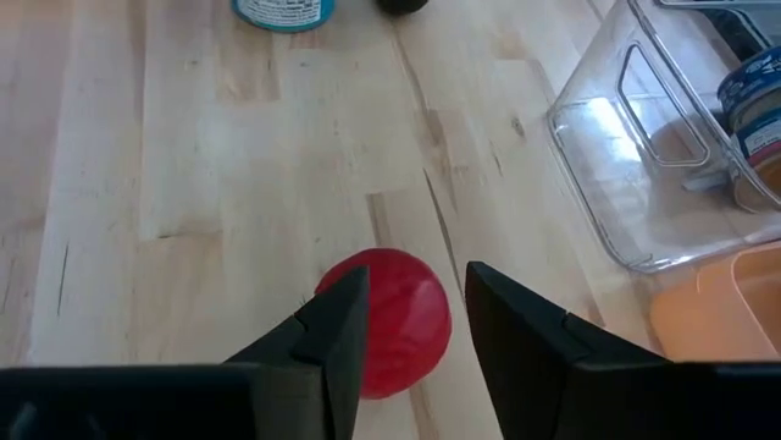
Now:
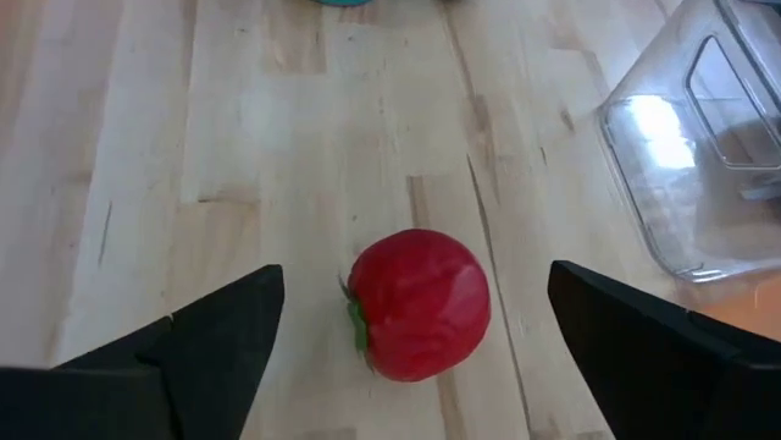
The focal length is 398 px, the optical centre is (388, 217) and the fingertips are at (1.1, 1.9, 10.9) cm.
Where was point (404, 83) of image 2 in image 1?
[358, 104]
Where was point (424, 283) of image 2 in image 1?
[383, 302]
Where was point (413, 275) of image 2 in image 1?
[372, 295]
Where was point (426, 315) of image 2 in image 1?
[387, 333]
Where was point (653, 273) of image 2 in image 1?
[608, 267]
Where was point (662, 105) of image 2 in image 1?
[604, 106]
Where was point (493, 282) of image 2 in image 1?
[457, 293]
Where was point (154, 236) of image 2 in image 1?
[114, 277]
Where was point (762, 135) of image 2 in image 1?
[688, 132]
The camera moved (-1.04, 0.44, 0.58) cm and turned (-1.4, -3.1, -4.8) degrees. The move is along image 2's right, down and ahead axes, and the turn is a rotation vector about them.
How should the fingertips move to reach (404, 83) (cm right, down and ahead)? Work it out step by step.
In image 1: (358, 104)
Lens distortion: small
Without the rotation = (358, 104) rotated by (1.4, 3.1, 4.8) degrees = (389, 92)
Disparity in x = 389 - 404 = -15 px
Pixels from centre = 389 - 388 = 1 px
Depth = (focal length * move right - pixels from centre * move ahead) / disparity = (398 * (-1.04) - 1 * 0.58) / (-15) = (-413.92 - 0.58) / (-15) = -414.5 / (-15) = 27.6 cm
Right of the camera = (x - centre x) * depth / focal length = (404 - 388) * 27.6 / 398 = 1.1 cm
Down from the camera = (y - centre y) * depth / focal length = (83 - 217) * 27.6 / 398 = -9.3 cm
Offset = (right, down, depth) - fingertips = (1.1, -9.3, 27.6) - (1.1, 1.9, 10.9) = (0.0, -11.2, 16.7) cm
Is that point where the fingertips would close? no
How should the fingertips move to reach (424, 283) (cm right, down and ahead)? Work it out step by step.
In image 1: (383, 302)
Lens distortion: small
Without the rotation = (383, 302) rotated by (1.4, 3.1, 4.8) degrees = (398, 292)
Disparity in x = 398 - 424 = -26 px
Pixels from centre = 398 - 388 = 10 px
Depth = (focal length * move right - pixels from centre * move ahead) / disparity = (398 * (-1.04) - 10 * 0.58) / (-26) = (-413.92 - 5.8) / (-26) = -419.72 / (-26) = 16.1 cm
Right of the camera = (x - centre x) * depth / focal length = (424 - 388) * 16.1 / 398 = 1.5 cm
Down from the camera = (y - centre y) * depth / focal length = (283 - 217) * 16.1 / 398 = 2.7 cm
Offset = (right, down, depth) - fingertips = (1.5, 2.7, 16.1) - (1.1, 1.9, 10.9) = (0.4, 0.8, 5.2) cm
Is that point where the fingertips would close? no
